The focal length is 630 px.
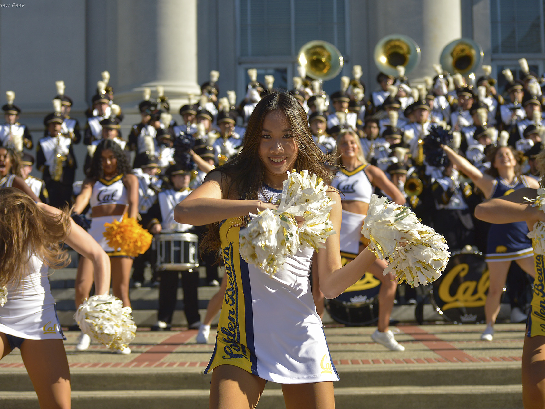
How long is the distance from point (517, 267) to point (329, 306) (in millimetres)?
2473

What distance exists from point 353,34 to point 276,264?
15.8m

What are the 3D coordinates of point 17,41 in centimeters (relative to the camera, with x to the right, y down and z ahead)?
(-631, -404, 1564)

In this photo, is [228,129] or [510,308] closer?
[510,308]

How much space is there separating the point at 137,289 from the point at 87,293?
2030 millimetres

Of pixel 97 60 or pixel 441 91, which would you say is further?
pixel 97 60

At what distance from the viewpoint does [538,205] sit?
332 cm

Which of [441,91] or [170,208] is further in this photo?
[441,91]

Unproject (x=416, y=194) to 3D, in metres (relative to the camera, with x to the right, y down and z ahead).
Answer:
(2.03, -0.14, 8.81)

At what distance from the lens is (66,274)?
870 cm

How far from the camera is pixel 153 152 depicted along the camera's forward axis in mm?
9872

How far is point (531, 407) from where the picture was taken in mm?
2969

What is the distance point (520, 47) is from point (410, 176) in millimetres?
11162

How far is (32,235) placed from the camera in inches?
132

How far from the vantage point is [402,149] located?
363 inches

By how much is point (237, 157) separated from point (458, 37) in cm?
1362

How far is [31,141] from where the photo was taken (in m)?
12.1

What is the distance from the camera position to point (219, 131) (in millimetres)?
11390

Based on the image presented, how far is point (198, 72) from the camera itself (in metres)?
16.5

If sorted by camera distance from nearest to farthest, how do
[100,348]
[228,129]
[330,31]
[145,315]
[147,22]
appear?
[100,348] < [145,315] < [228,129] < [147,22] < [330,31]

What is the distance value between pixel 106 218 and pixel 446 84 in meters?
8.65

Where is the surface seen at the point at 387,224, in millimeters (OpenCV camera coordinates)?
(393, 70, 2139)

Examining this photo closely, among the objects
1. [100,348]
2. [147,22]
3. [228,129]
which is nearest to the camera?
[100,348]
